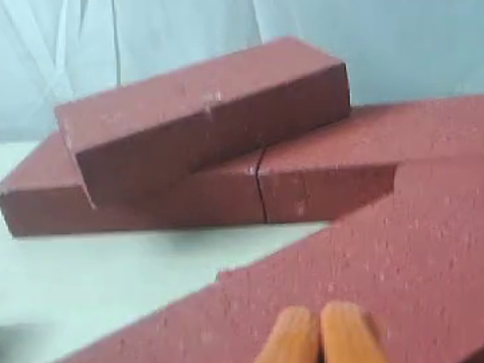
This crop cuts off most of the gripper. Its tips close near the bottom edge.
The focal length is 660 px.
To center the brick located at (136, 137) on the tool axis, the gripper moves 0.14 meters left and 0.08 meters down.
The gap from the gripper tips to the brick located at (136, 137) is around 0.42 meters.
